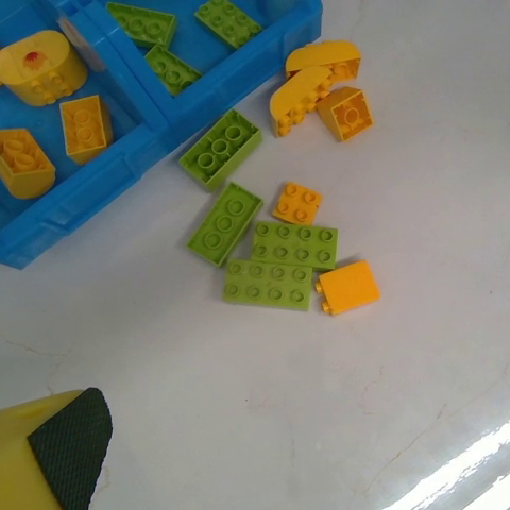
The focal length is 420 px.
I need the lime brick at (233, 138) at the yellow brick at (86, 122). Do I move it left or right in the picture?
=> Left
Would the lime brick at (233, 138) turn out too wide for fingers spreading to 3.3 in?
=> No
